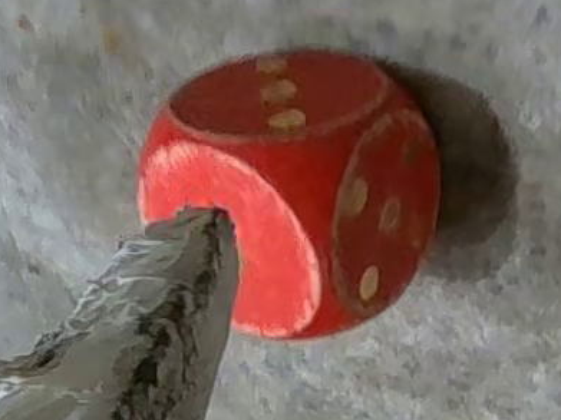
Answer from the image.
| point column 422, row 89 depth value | 0.212 m |
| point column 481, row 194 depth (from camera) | 0.216 m |
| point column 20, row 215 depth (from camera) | 0.332 m |
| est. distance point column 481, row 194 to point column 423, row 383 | 0.069 m |
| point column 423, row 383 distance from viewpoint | 0.260 m |
